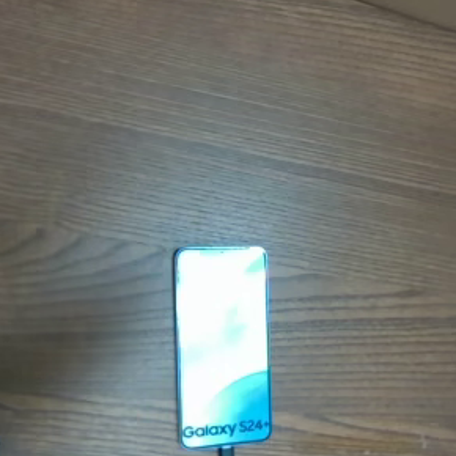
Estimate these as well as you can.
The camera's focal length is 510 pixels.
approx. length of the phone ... 16 centimeters
